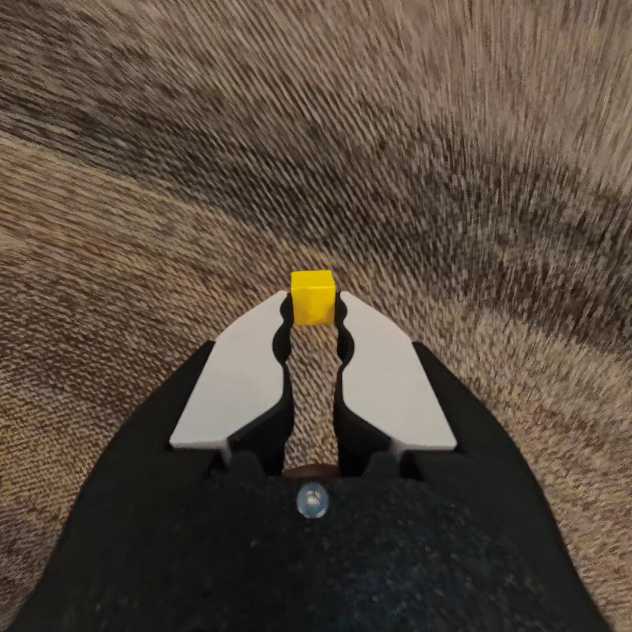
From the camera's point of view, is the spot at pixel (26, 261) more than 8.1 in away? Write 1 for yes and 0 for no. 1
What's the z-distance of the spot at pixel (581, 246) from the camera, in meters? 0.246 m, roughly.
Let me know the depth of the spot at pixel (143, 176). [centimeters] The spot at pixel (143, 176) sits about 27.8 cm away.
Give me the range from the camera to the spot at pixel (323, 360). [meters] Roughly 0.277 m from the viewpoint.
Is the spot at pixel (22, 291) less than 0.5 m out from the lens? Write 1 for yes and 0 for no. 1
